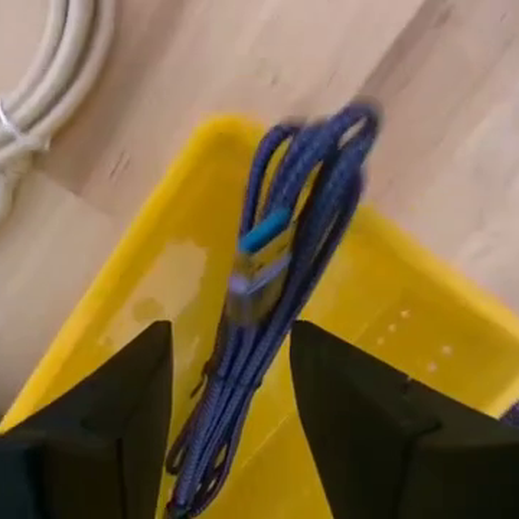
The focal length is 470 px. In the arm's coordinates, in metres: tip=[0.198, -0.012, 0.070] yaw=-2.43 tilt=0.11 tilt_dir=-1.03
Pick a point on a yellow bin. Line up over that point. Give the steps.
Yellow bin: at (420, 325)
Going straight down, the gripper lands at: (235, 345)
Error right in the image ≈ 0.072 m
Error up in the image ≈ -0.017 m (measured parallel to the ground, though from here the point appears above the landing spot)
Image right, in the arm's axes = (cos(yaw), sin(yaw)) = (cos(-2.43), sin(-2.43)) = (-0.757, -0.653)
Image up, in the arm's axes = (-sin(yaw), cos(yaw)) = (0.653, -0.757)
Move = error right × image right + error up × image up = 0.072 × (-0.757, -0.653) + (-0.017) × (0.653, -0.757) = (-0.066, -0.034) m
New position = tip + move = (0.198, -0.012) + (-0.066, -0.034) = (0.132, -0.046) m
Length of the move = √((-0.066)² + (-0.034)²) = 0.074 m
Lined up to begin with (within 0.02 m)? 0.074 ≥ 0.02, so no
